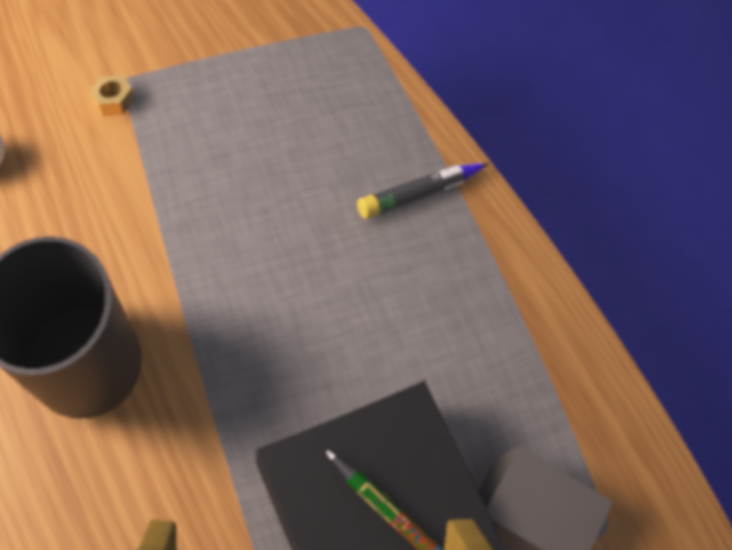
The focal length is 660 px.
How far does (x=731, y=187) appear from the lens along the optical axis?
4.857ft

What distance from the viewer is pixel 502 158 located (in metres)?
1.399

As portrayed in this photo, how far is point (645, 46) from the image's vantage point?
5.446ft

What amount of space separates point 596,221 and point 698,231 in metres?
0.283

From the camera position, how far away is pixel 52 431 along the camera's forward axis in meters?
0.401

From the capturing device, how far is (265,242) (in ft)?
1.595

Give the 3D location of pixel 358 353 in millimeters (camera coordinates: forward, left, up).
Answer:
(459, 5, -55)

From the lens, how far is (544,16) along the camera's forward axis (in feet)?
5.392

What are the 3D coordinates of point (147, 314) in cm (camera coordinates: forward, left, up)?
(44.8, 15.5, -2.9)

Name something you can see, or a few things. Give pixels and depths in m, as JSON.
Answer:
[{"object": "pen", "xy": [390, 510], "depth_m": 0.349}, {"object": "nut", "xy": [113, 88], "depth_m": 0.523}, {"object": "mug", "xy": [52, 324], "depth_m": 0.429}, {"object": "marker", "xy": [415, 189], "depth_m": 0.507}, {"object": "box", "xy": [345, 522], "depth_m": 0.352}, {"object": "block", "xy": [542, 510], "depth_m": 0.383}]

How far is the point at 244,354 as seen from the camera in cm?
44.6

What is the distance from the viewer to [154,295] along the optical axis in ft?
1.495
